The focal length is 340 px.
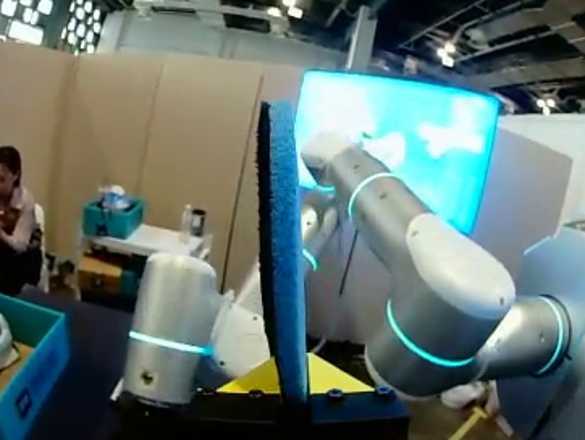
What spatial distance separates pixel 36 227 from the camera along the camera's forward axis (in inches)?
63.15

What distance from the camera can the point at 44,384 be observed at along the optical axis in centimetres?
54.3

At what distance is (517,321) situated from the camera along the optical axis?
14.08 inches

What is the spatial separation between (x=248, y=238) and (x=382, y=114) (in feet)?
4.053

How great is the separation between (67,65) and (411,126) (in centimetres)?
265.7

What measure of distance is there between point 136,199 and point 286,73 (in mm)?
1288

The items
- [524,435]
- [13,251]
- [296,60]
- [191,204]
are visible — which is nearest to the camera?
[524,435]

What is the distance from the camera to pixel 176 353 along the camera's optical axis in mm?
367

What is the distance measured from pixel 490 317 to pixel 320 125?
5.166 feet

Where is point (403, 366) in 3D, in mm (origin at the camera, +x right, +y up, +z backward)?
(116, -153, -322)

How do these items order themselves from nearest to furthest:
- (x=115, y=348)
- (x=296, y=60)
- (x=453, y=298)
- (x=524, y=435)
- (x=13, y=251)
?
(x=453, y=298), (x=524, y=435), (x=115, y=348), (x=13, y=251), (x=296, y=60)

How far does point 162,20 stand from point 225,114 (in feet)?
18.081

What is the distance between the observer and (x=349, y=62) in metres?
5.189

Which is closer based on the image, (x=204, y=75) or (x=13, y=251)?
(x=13, y=251)

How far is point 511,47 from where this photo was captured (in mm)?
4305

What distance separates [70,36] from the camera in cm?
433.8

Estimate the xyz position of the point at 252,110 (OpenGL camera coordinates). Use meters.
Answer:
(-0.262, 0.719, -2.167)

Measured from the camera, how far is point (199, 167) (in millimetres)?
2261

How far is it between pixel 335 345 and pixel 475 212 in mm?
1522

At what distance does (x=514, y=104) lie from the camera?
555.2 centimetres

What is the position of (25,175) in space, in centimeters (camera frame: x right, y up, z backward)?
(-205.9, 34.9, -202.4)

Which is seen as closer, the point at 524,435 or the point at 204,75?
the point at 524,435

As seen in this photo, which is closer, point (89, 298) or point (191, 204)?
point (89, 298)
